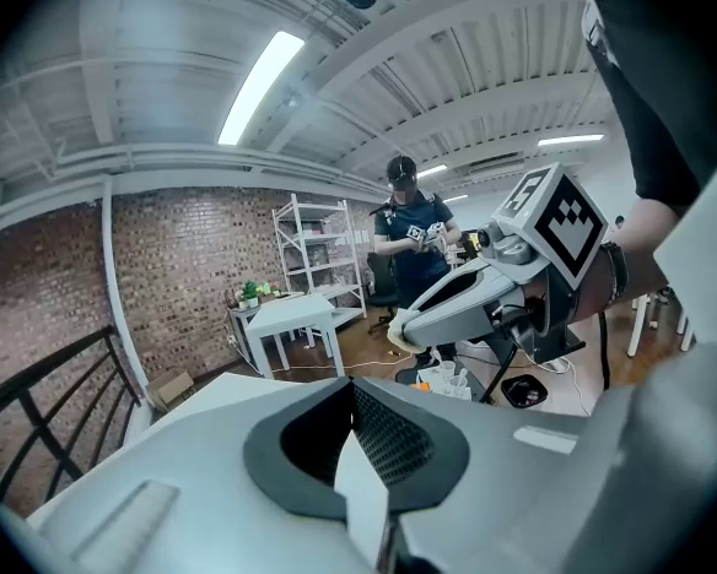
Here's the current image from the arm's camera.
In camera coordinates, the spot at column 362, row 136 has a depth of 244.3cm.
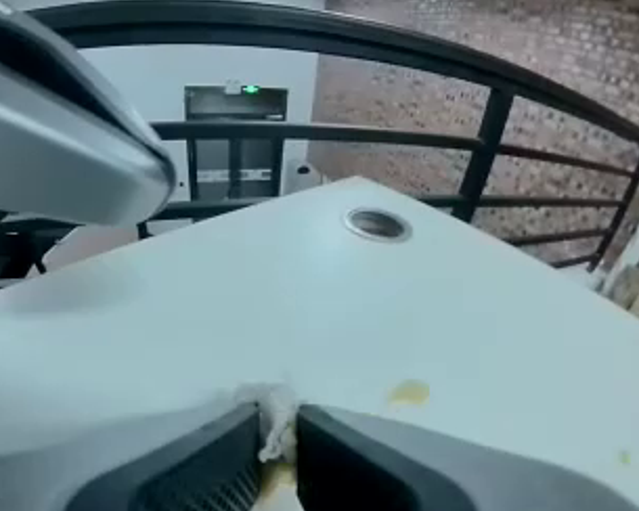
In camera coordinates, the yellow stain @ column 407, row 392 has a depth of 14.6cm.
